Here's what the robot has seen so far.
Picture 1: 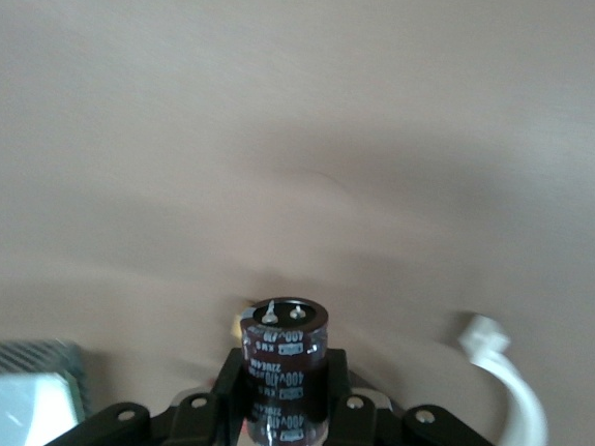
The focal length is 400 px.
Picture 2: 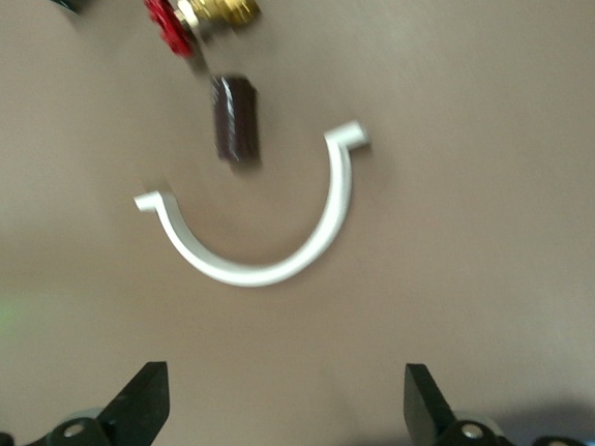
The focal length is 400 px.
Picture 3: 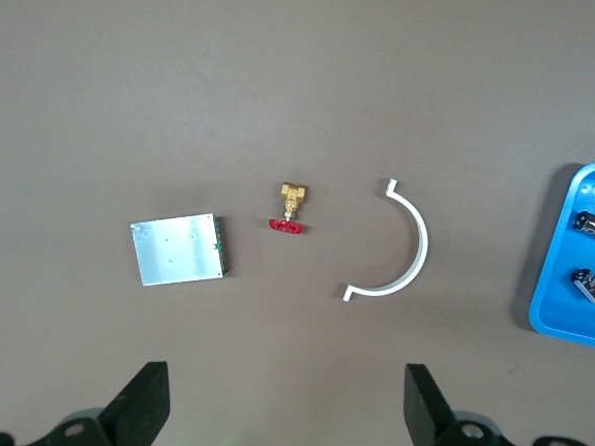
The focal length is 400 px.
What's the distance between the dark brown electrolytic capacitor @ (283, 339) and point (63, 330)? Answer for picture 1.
22.1 cm
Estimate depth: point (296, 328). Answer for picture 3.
65.1 cm
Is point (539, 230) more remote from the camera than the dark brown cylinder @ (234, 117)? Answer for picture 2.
no
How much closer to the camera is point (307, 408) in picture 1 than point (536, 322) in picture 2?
13.3 cm
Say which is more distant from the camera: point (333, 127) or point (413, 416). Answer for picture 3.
point (333, 127)
